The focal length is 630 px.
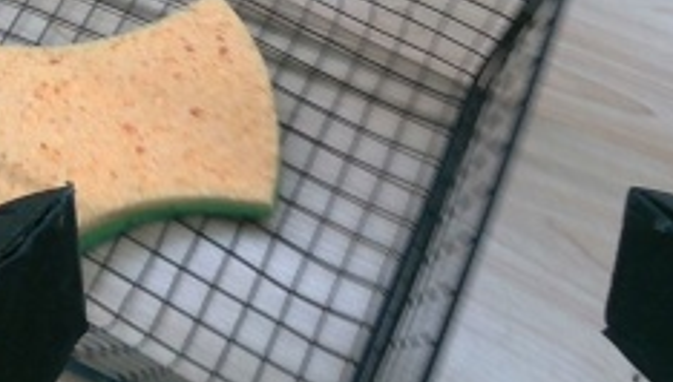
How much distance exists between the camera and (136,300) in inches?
8.18

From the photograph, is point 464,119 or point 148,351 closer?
point 148,351

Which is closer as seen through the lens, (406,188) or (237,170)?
(237,170)

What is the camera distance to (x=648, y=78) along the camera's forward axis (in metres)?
0.25

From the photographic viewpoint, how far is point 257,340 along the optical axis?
207 millimetres

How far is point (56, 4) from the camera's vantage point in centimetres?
23.8

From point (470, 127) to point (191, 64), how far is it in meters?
0.10

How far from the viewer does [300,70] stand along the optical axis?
23.7 cm

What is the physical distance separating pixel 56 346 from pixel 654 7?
0.26 meters

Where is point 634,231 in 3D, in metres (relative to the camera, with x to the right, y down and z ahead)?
(0.041, 0.006, 0.091)

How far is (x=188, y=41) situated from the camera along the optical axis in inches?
8.12

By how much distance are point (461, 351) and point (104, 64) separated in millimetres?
152

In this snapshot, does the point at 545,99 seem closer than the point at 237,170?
No

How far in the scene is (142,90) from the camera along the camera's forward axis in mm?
200

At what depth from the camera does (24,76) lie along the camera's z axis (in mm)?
198

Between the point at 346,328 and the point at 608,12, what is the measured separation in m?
0.17

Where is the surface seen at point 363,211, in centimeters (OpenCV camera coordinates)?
(0.9, 0.7, 22.3)

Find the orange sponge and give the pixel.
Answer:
[122, 127]
